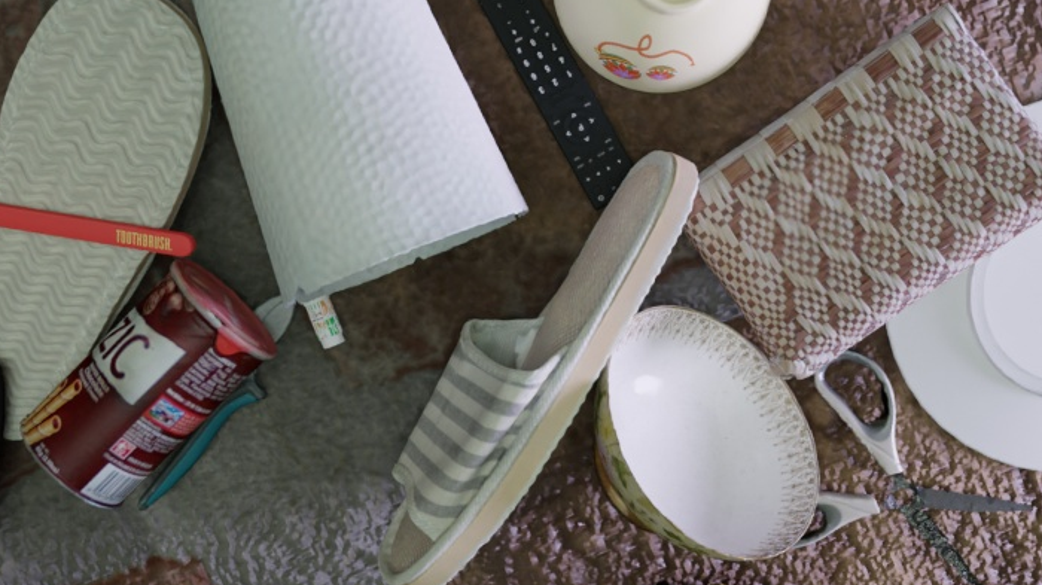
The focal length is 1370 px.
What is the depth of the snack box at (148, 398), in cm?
71.9
